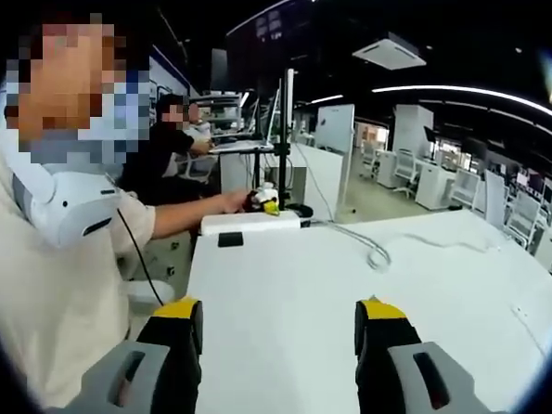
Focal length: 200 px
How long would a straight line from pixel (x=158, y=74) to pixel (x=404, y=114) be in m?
6.44 metres
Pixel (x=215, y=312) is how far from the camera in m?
0.22 metres
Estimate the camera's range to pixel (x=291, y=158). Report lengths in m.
1.92 metres
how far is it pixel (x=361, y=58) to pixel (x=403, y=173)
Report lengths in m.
2.33 metres
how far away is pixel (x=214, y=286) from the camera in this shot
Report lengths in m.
0.27 metres
